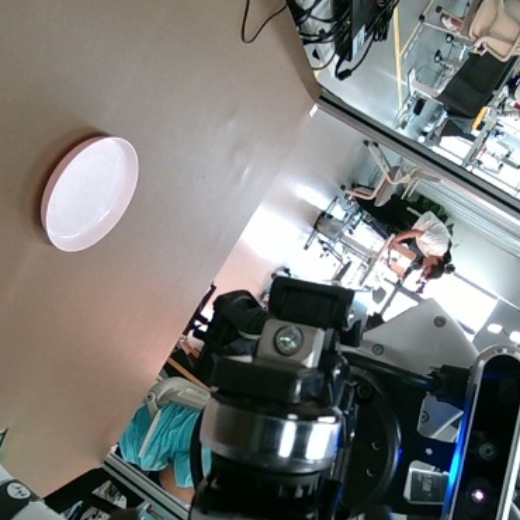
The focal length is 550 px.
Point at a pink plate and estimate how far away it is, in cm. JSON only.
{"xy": [92, 184], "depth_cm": 78.7}
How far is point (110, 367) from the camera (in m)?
1.235
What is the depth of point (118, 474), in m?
1.571
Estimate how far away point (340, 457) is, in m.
0.269
